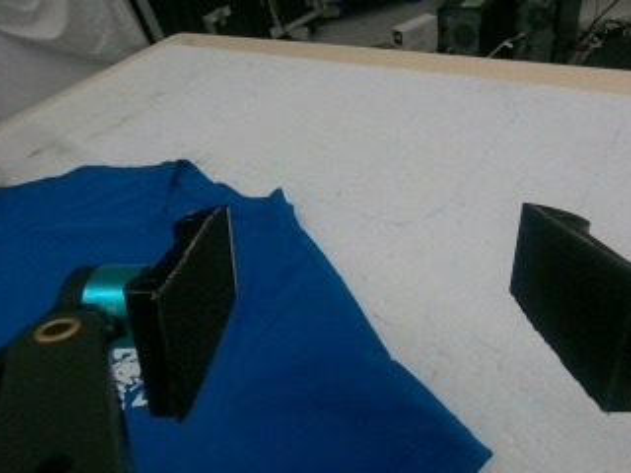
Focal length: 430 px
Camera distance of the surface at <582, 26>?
1590mm
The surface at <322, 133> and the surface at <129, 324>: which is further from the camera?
the surface at <322, 133>
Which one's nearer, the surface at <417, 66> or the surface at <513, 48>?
the surface at <417, 66>
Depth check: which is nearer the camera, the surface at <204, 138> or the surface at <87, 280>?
the surface at <87, 280>
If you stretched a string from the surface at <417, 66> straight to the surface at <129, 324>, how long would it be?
428mm
